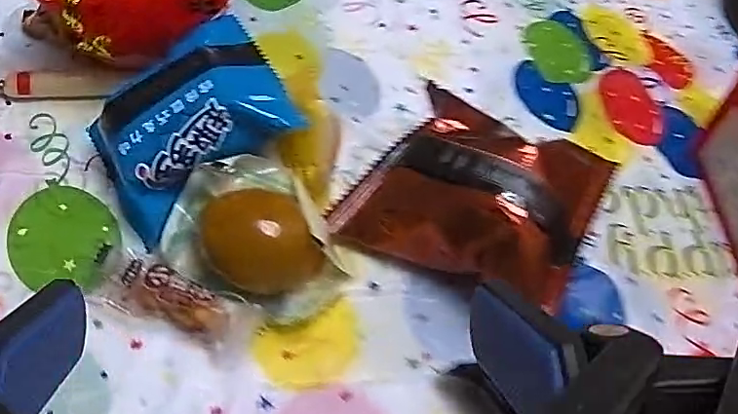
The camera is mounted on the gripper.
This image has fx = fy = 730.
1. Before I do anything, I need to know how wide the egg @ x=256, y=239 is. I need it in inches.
1.5 inches.
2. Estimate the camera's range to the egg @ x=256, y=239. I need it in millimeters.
251 millimeters.
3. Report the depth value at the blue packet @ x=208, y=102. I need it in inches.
10.4 inches.
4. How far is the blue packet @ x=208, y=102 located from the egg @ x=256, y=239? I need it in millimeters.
52 millimeters.
